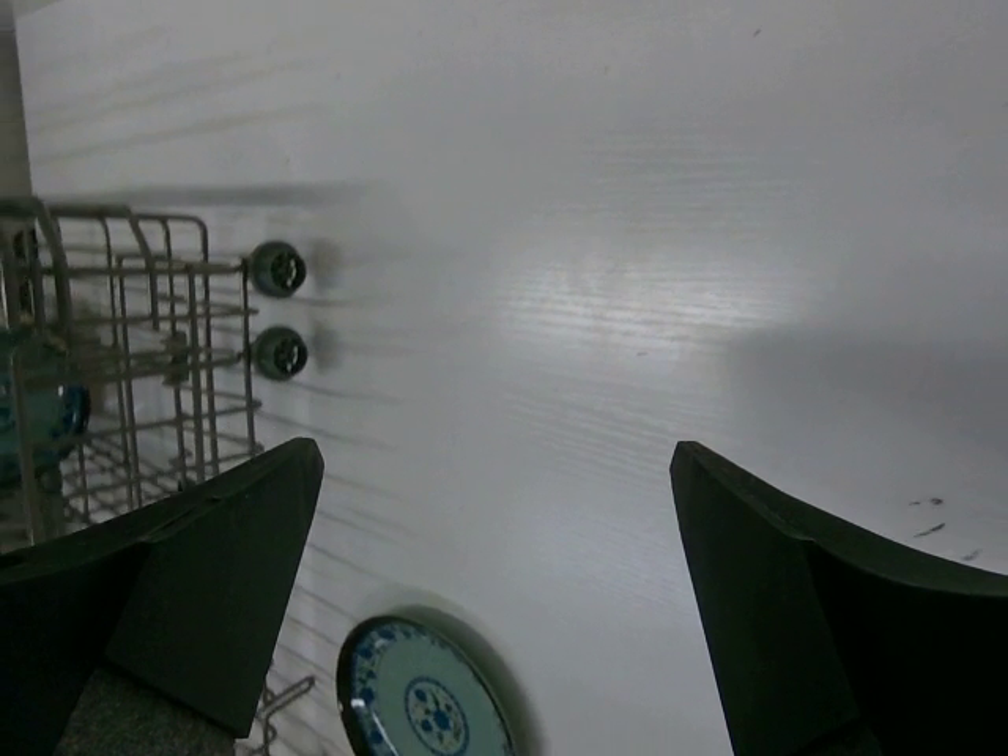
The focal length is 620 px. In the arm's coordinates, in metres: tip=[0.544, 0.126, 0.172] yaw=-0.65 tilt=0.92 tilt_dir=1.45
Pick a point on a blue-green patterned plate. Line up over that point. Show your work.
Blue-green patterned plate: at (415, 700)
Where the gripper would land: (694, 386)
Error right in the picture ≈ -0.178 m
Error up in the picture ≈ -0.220 m
Picture right, in the arm's axes = (cos(yaw), sin(yaw)) = (cos(-0.65), sin(-0.65)) = (0.796, -0.605)
Picture up, in the arm's axes = (-sin(yaw), cos(yaw)) = (0.605, 0.796)
Move = error right × picture right + error up × picture up = -0.178 × (0.796, -0.605) + (-0.220) × (0.605, 0.796) = (-0.275, -0.067) m
Target = tip + move = (0.544, 0.126) + (-0.275, -0.067) = (0.269, 0.059) m
Length of the move = √((-0.275)² + (-0.067)²) = 0.283 m
Lined up to begin with (within 0.02 m)? 0.283 ≥ 0.02, so no
